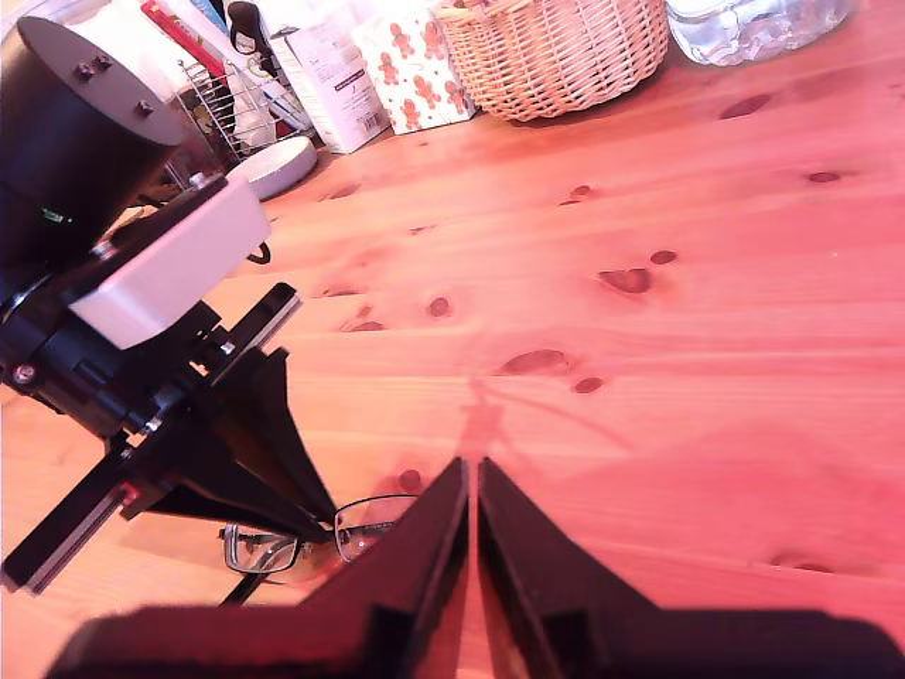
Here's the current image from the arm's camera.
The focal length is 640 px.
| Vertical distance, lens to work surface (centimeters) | 22.3 |
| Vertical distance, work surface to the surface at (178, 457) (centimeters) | 9.8 |
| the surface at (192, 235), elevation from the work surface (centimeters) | 16.8 |
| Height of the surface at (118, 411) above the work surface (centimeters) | 12.1 |
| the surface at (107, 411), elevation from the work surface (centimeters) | 12.3 |
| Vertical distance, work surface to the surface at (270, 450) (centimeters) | 6.4 |
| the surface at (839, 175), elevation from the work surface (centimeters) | 0.0 |
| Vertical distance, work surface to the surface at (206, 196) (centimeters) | 17.4 |
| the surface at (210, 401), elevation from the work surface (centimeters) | 10.1 |
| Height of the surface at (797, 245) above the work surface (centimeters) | 0.0 |
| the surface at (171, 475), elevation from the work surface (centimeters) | 9.6 |
